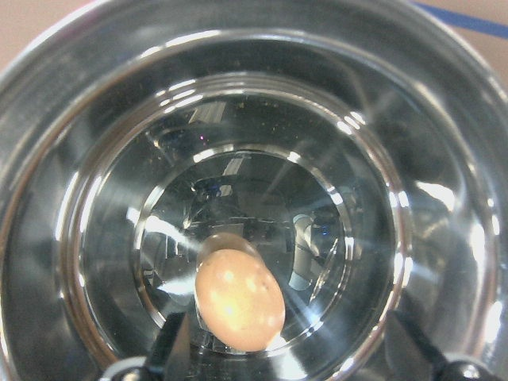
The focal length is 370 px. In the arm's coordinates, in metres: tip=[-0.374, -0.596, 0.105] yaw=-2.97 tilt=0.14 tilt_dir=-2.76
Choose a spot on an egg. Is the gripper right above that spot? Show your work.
Egg: pixel (236, 291)
Going straight down, the gripper lands at: (269, 294)
Error right in the image ≈ -0.018 m
Error up in the image ≈ 0.003 m
Image right, in the arm's axes = (cos(yaw), sin(yaw)) = (cos(-2.97), sin(-2.97)) = (-0.985, -0.171)
Image up, in the arm's axes = (-sin(yaw), cos(yaw)) = (0.171, -0.985)
Move = error right × image right + error up × image up = -0.018 × (-0.985, -0.171) + 0.003 × (0.171, -0.985) = (0.018, 0.000) m
Goal = tip + move = (-0.374, -0.596) + (0.018, 0.000) = (-0.356, -0.596) m
Length of the move = √(0.018² + 0.000²) = 0.018 m
Lined up (within 0.02 m)? 0.018 < 0.02, so yes
